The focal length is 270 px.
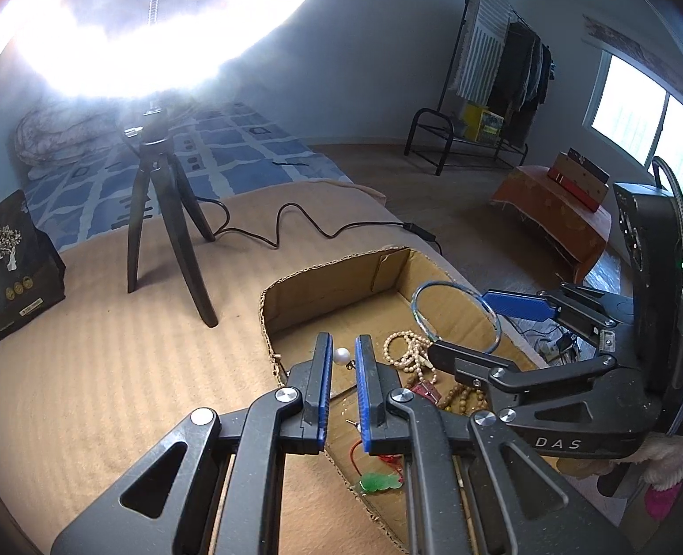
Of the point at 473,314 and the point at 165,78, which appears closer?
the point at 165,78

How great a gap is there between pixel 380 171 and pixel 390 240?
1181 millimetres

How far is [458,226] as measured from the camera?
3.710 ft

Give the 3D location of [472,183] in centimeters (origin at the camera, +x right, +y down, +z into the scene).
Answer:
(87.6, -62.1, 158.8)

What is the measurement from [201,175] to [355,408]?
0.51 m

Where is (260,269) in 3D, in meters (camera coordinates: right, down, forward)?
(-0.093, -0.009, 0.303)

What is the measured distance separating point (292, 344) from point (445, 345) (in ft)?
0.46

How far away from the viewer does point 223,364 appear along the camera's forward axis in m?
0.21

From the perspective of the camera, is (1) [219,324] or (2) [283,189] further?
(2) [283,189]

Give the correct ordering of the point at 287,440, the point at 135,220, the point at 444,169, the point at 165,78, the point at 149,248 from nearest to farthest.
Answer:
the point at 287,440 → the point at 165,78 → the point at 135,220 → the point at 149,248 → the point at 444,169

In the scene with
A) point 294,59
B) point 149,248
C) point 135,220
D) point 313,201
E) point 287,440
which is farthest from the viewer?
point 294,59

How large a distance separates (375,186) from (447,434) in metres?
1.31

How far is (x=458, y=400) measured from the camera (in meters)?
0.21

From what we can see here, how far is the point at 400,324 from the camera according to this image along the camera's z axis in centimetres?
26.9

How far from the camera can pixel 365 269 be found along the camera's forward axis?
0.26 meters

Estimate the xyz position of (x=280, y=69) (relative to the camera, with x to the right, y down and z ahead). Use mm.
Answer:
(-334, -1128, 1127)

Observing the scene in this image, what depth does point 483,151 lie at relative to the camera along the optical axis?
2.21 meters

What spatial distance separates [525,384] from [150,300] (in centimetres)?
32.6

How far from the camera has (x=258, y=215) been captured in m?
0.38

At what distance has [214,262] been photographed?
30.0 cm

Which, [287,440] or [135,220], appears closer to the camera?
[287,440]

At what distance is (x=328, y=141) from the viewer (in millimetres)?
1617

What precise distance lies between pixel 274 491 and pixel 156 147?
233 mm
